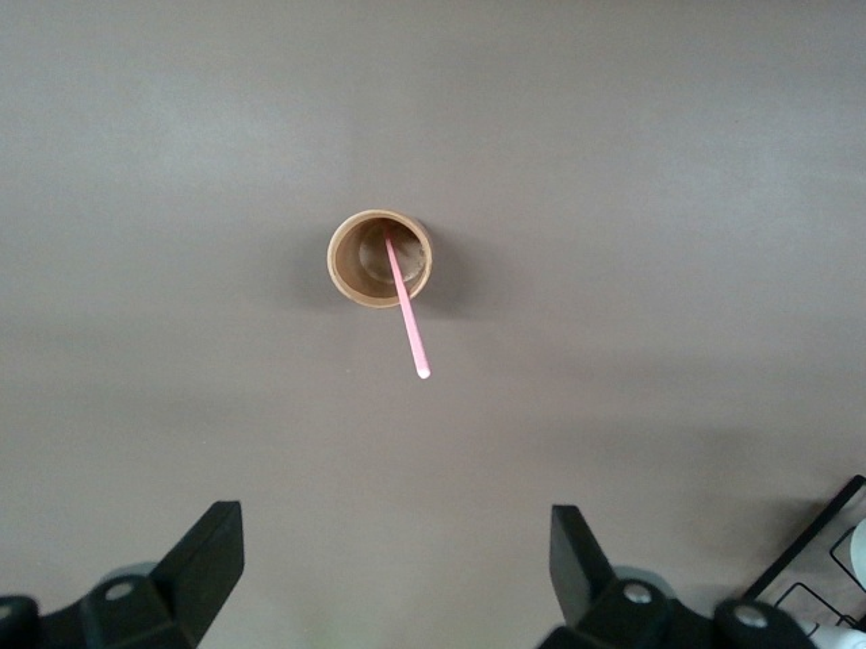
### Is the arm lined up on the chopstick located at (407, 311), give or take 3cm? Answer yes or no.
No

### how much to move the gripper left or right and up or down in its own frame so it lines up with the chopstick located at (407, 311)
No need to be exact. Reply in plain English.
The sideways and vertical offset from the gripper's axis to the chopstick located at (407, 311) is 1cm to the left and 4cm up.

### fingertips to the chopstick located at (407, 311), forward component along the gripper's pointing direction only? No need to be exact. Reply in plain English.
Only counting the approach direction, the chopstick located at (407, 311) is forward of the fingertip plane by 24cm.

